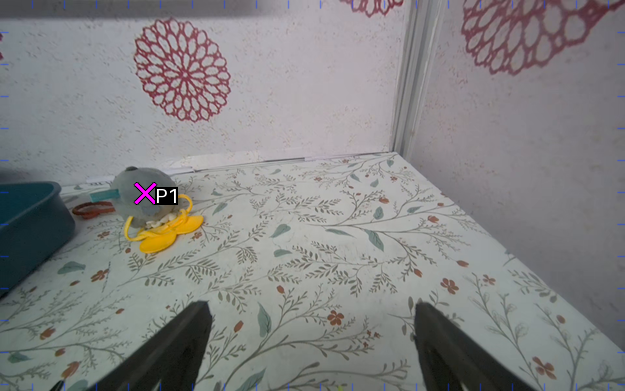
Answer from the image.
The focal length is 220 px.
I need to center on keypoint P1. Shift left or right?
left
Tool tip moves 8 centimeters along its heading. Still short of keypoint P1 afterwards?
yes
